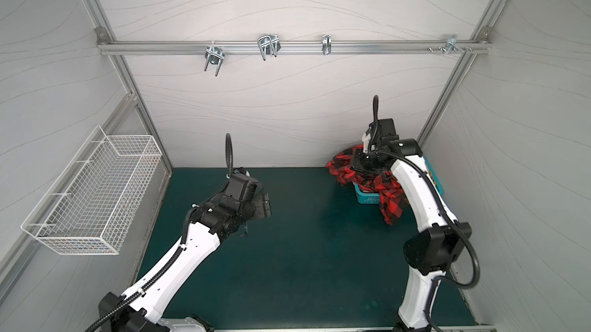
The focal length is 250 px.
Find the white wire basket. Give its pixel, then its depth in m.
(81, 209), 0.674 m
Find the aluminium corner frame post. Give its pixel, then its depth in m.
(102, 34), 0.785 m
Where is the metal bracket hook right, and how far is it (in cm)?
(452, 43), 78.7 cm
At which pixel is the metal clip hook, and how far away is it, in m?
(327, 47), 0.806 m
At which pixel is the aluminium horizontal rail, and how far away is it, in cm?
(105, 46), 78.8 cm
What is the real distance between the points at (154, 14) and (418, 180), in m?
0.90
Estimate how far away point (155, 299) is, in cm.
41.2
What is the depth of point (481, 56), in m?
0.85
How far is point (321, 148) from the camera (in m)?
1.23
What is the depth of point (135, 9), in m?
0.77
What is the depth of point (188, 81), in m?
0.93
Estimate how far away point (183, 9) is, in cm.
76.9
